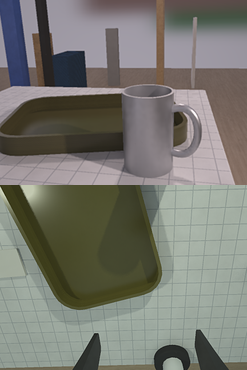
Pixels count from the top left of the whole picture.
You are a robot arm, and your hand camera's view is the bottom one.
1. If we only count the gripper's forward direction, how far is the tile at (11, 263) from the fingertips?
0.235 m.
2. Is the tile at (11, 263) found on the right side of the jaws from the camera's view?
No.
